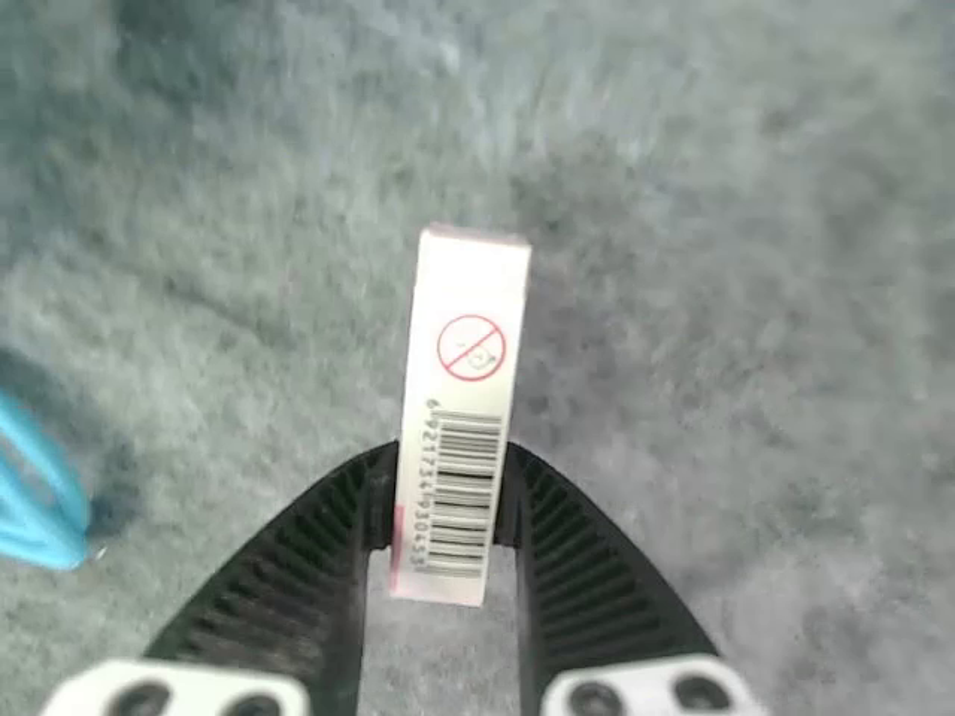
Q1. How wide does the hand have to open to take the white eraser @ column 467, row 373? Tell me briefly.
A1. I'd put it at 1.8 cm.

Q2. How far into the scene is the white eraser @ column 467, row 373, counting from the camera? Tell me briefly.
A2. 10.8 cm.

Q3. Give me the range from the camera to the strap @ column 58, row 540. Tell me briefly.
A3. The depth is 14.6 cm.

